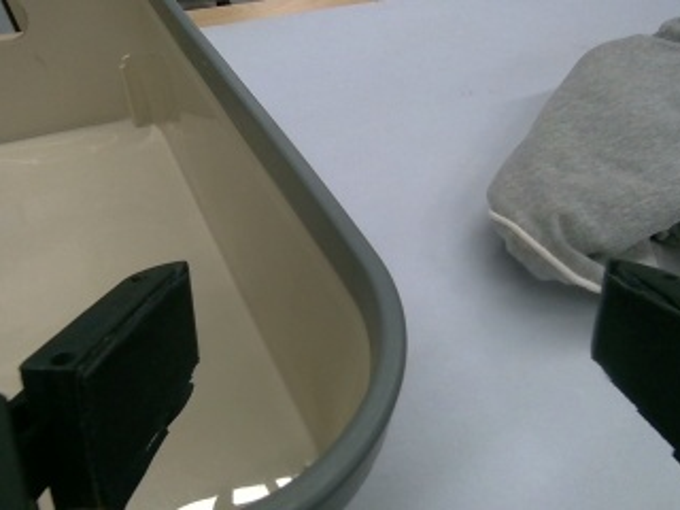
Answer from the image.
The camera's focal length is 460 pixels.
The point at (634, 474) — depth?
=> About 15.2 cm from the camera.
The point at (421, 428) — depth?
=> About 16.0 cm from the camera.
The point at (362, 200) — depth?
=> About 23.9 cm from the camera.
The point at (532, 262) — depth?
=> About 17.5 cm from the camera.
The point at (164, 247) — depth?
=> About 20.8 cm from the camera.
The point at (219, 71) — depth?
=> About 13.8 cm from the camera.
